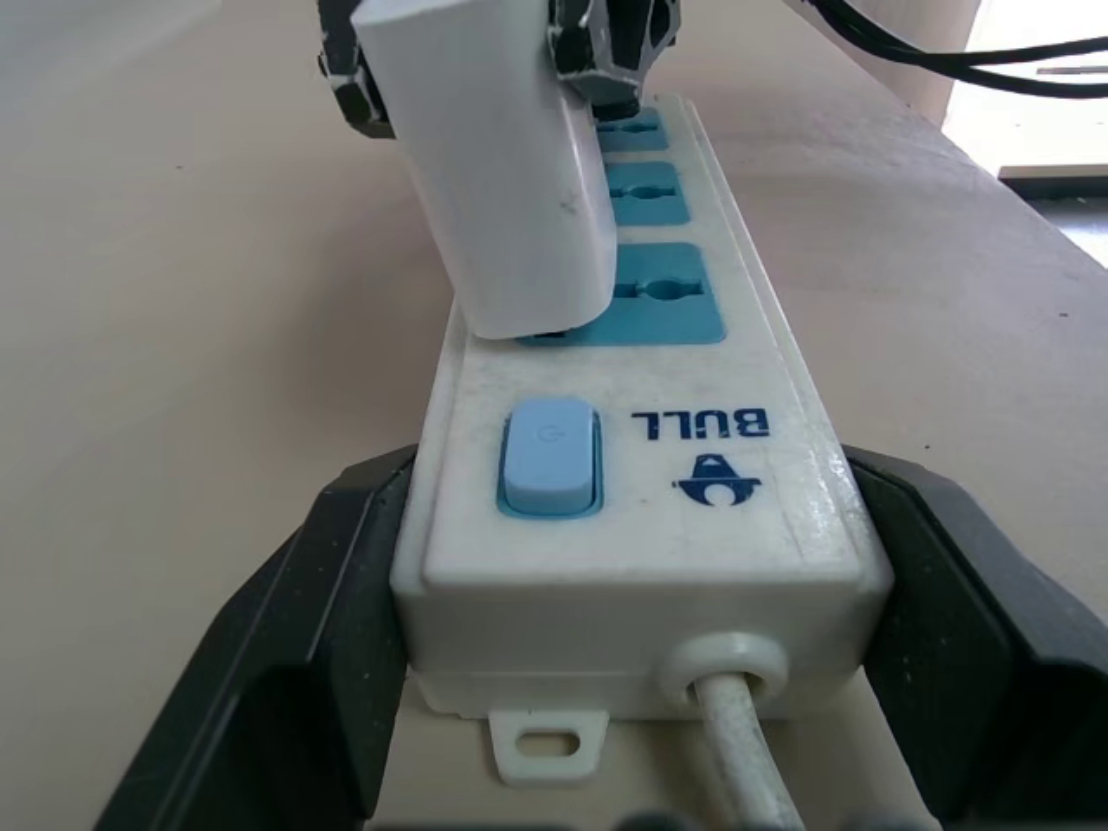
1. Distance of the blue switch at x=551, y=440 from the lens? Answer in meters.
Approximately 0.087 meters.
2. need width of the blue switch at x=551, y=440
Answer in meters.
Approximately 0.012 meters.
